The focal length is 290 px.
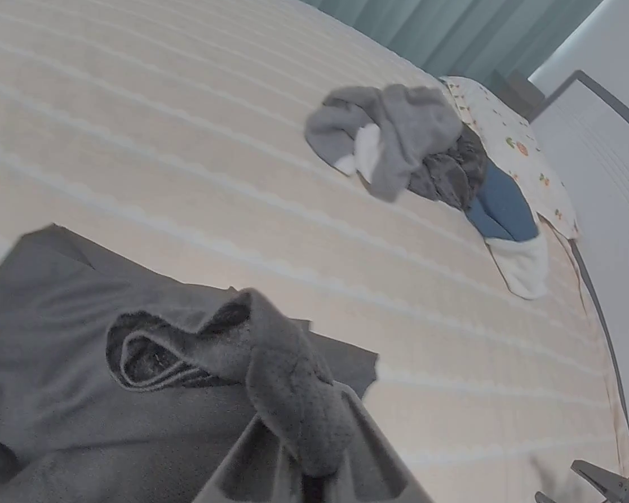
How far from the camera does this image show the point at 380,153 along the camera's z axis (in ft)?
1.254

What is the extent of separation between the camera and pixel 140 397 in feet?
0.497

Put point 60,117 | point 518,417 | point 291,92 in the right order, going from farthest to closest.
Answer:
point 291,92 > point 518,417 > point 60,117

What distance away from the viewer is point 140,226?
0.228 metres

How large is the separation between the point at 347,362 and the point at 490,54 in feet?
5.591

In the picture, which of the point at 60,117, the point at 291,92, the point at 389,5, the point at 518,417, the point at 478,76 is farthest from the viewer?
the point at 478,76

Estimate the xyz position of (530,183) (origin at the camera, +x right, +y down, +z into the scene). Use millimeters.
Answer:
(585, -179, 671)

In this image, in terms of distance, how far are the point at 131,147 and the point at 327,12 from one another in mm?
1382

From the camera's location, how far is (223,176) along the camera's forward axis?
11.62 inches

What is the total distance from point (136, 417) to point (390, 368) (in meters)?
0.221

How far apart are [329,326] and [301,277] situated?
5.3 cm

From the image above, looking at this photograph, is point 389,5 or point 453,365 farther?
point 389,5

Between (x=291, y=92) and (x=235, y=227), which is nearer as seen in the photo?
(x=235, y=227)

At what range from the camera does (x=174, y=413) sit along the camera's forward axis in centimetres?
15.6

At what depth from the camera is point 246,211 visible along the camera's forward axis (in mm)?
286

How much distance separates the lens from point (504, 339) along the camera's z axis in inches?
14.78

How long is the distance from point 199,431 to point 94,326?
0.304 feet

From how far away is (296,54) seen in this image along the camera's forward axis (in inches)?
21.53

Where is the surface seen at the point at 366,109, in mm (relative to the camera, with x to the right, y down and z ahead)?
(83, -226, 434)

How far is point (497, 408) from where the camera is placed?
11.99 inches

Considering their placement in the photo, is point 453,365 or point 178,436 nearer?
point 178,436

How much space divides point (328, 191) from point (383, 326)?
0.564 ft

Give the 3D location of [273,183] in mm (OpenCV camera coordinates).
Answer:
(-46, -75, 320)
